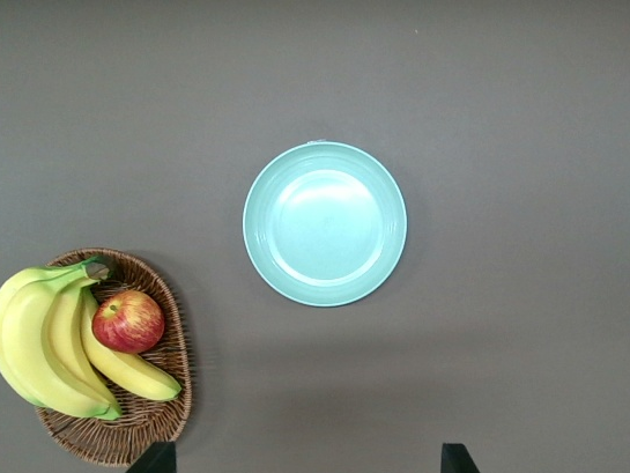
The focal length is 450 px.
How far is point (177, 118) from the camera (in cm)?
55.6
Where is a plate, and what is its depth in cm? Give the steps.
Pixel: (324, 214)
Opposite edges: (324, 141), (324, 305)
Apparent span = 305 - 141 = 164 px
Real span: about 19.8 cm
Depth = focal length * real span / apparent span = 450 * 19.8 / 164 = 54.3 cm
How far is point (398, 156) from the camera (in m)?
0.553
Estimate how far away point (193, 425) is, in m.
0.594
